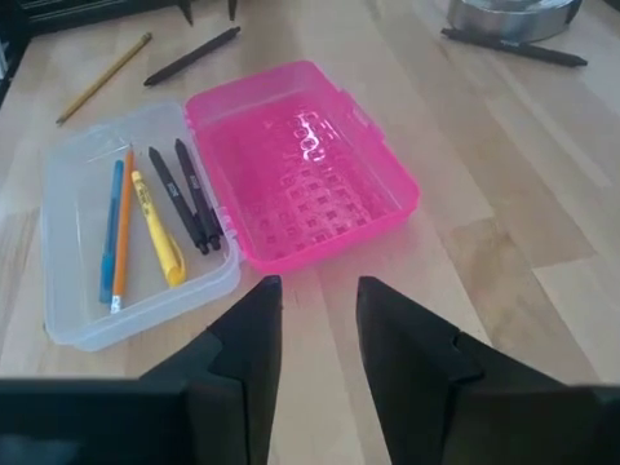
(1) Could you figure out which of the spot at pixel (341, 348) and the spot at pixel (264, 315) is farther away?
Solution: spot at pixel (341, 348)
(2) How far from the camera would you say the spot at pixel (101, 208) is? Give it in centimeters. Leave out the unit.
Solution: 35.8
(3) How far away from the viewer does the spot at pixel (38, 375) sit? Give it in centimeters. Leave out the unit.
Solution: 27.3
(4) Give me the difference in range between the spot at pixel (322, 333) and the spot at pixel (141, 420), the first being farther. Give it in centimeters. Leave out the unit.
Solution: 24.2
(5) How far apart are the spot at pixel (322, 333) and the spot at pixel (38, 375) in real space, point to point? Give it in centimeters. Leave out the unit.
Solution: 19.7
